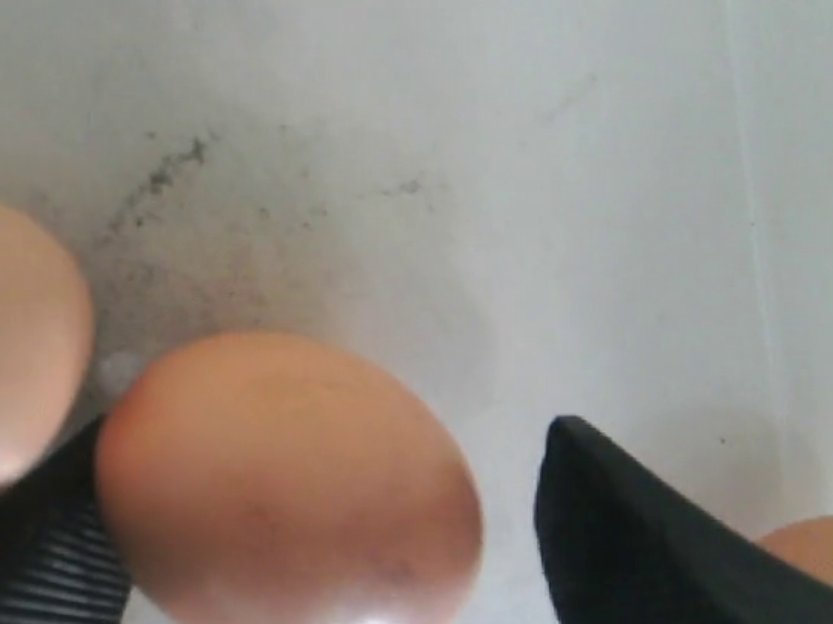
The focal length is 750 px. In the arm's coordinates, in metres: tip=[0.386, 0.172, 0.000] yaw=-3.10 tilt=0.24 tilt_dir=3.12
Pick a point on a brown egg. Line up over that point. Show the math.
Brown egg: pixel (292, 509)
Going straight down, the gripper lands at: (335, 468)
Gap right in the picture: about -0.012 m
Gap up in the picture: about 0.015 m (measured in the arm's xy plane; from this camera angle, the point appears below the landing spot)
Picture right, in the arm's axes = (cos(yaw), sin(yaw)) = (cos(-3.10), sin(-3.10)) = (-0.999, -0.042)
Picture up, in the arm's axes = (-sin(yaw), cos(yaw)) = (0.042, -0.999)
Move = gap right * picture right + gap up * picture up = -0.012 * (-0.999, -0.042) + 0.015 * (0.042, -0.999) = (0.013, -0.014) m
Goal = tip + move = (0.386, 0.172) + (0.013, -0.014) = (0.399, 0.158) m
Length of the move = sqrt(0.013^2 + (-0.014)^2) = 0.019 m
Lined up before moving (within 0.02 m)? 0.019 < 0.02, so yes
